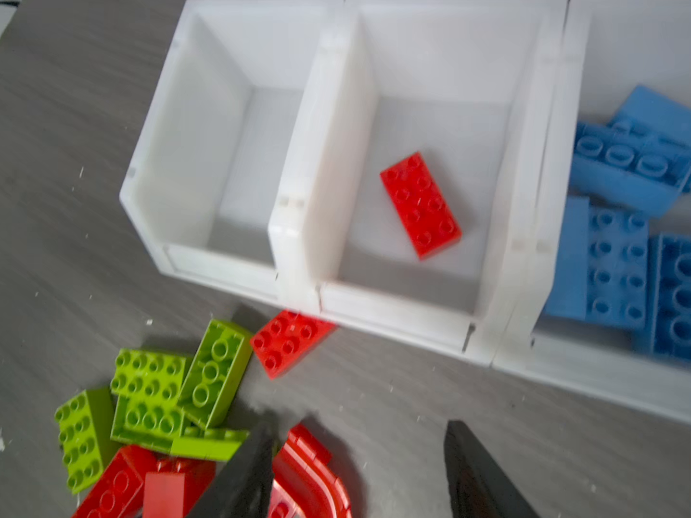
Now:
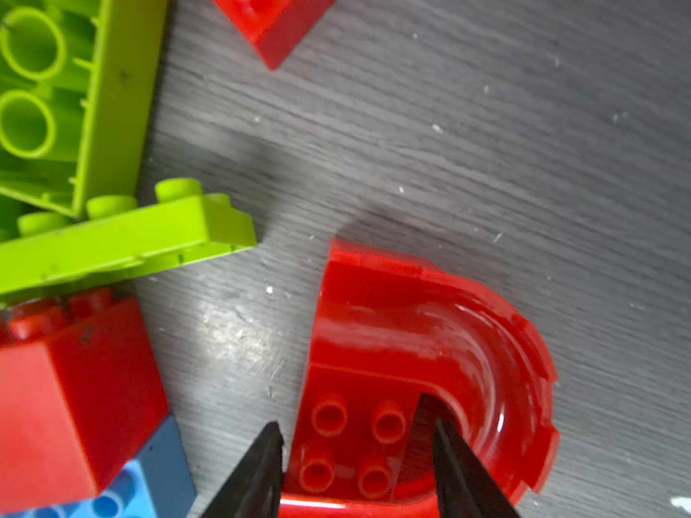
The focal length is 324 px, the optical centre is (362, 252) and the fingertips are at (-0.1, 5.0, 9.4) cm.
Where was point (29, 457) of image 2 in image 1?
out of view
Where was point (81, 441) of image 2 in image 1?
out of view
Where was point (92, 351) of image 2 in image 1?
[195, 481]
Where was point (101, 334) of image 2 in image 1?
[199, 474]
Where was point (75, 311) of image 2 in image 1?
[195, 463]
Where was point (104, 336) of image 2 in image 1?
[200, 476]
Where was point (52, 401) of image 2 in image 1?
[179, 498]
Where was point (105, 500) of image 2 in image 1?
out of view
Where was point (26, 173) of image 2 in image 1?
[195, 407]
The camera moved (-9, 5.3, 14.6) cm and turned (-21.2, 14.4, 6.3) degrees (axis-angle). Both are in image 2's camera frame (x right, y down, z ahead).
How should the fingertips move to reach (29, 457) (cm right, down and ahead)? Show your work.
Match in image 1: out of view, so can't triangulate
Estimated depth ~ 7.7 cm
Right of the camera ~ -7.9 cm
Down from the camera ~ 4.6 cm
Offset = (right, down, depth) - fingertips = (-7.9, 4.6, 7.7) - (-0.1, 5.0, 9.4) = (-7.8, -0.4, -1.7) cm
Between the fingers? no
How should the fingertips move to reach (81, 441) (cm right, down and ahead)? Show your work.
Match in image 1: out of view, so can't triangulate
Estimated depth ~ 7.7 cm
Right of the camera ~ -6.7 cm
Down from the camera ~ 4.2 cm
Offset = (right, down, depth) - fingertips = (-6.7, 4.2, 7.7) - (-0.1, 5.0, 9.4) = (-6.6, -0.8, -1.7) cm
Between the fingers? no
